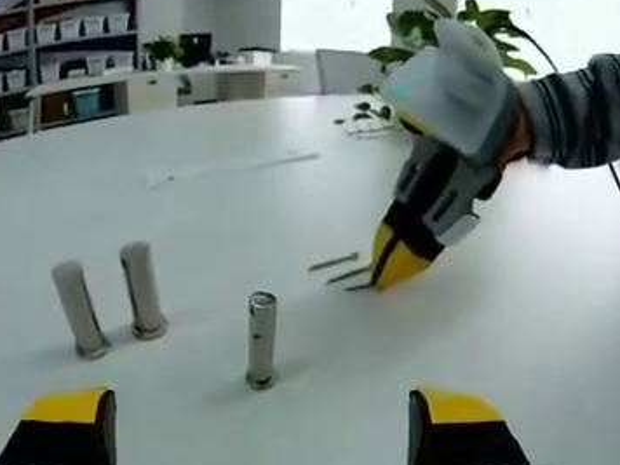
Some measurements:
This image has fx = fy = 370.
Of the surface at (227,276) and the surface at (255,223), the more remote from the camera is the surface at (255,223).
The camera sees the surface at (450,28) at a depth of 7.3 inches.
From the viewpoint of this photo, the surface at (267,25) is 166.0 inches away.
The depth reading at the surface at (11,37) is 118.7 inches.
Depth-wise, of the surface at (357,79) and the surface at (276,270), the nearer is the surface at (276,270).
